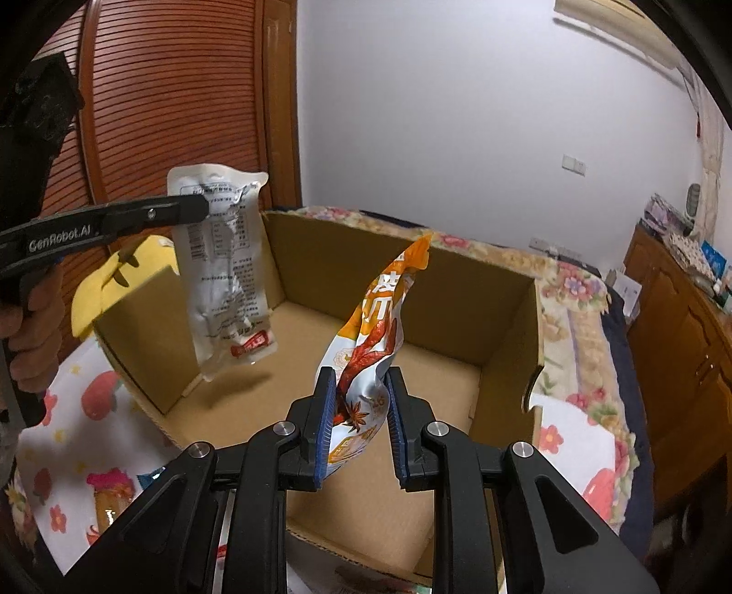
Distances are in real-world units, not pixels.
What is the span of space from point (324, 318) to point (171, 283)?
0.191 meters

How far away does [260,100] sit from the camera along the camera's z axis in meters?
0.862

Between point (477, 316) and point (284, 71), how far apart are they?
2.152 m

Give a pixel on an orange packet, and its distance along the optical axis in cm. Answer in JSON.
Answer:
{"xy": [375, 329], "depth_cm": 13.1}

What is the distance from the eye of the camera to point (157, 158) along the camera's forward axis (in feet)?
1.994

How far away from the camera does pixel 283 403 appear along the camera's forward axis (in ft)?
0.843

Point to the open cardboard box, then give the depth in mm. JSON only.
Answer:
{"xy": [503, 315], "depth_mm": 244}

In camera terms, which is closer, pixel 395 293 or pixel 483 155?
pixel 395 293

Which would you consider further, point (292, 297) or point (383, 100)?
point (383, 100)

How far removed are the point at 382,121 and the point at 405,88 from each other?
0.961ft

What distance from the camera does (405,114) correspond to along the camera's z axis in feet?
5.037

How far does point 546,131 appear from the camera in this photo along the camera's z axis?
1194 mm

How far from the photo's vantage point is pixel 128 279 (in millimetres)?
534

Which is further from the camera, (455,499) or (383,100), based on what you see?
(383,100)

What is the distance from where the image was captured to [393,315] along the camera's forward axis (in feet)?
0.444

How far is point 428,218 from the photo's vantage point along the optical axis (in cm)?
192.8

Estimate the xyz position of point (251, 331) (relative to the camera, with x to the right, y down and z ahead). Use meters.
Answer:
(-0.094, 0.024, 0.237)

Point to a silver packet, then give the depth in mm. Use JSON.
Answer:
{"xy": [224, 265], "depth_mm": 191}

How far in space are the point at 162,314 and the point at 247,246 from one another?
11.8 cm

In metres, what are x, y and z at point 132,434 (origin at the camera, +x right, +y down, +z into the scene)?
(-0.238, 0.138, 0.202)
